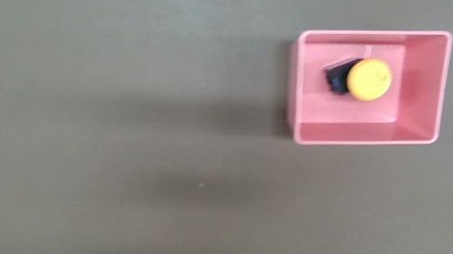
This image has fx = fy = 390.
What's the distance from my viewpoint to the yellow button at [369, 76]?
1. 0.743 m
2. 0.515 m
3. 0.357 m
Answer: 3
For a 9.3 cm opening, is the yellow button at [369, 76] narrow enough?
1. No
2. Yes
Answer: 2
